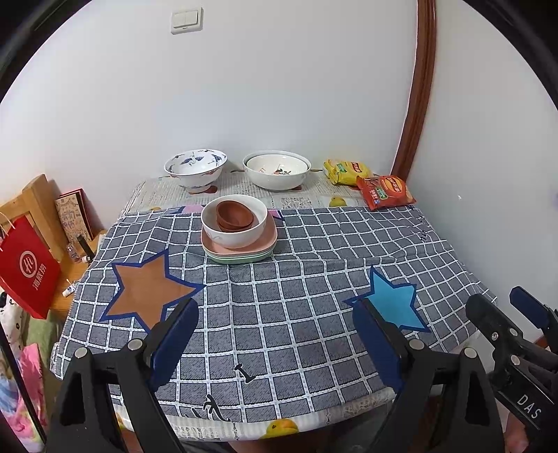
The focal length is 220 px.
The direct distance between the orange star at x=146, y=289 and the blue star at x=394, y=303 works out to 0.440 m.
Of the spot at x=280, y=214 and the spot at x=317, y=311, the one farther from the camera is the spot at x=280, y=214.
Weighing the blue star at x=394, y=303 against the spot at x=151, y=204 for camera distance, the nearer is the blue star at x=394, y=303.
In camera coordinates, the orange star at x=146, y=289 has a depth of 0.313 m.
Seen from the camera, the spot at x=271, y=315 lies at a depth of 0.317 m.
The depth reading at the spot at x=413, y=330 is 0.298 m.
